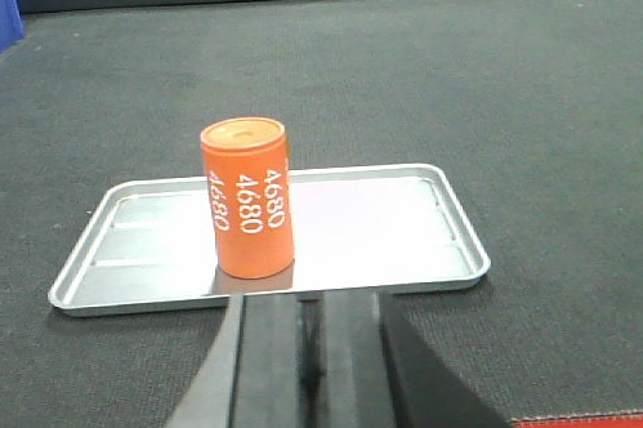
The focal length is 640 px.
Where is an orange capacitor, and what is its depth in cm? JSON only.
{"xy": [246, 147], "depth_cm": 33.2}
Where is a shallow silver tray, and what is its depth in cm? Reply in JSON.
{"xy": [389, 227], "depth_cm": 40.0}
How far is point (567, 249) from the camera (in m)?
0.371
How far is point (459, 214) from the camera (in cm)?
39.7
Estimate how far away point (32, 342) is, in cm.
32.5
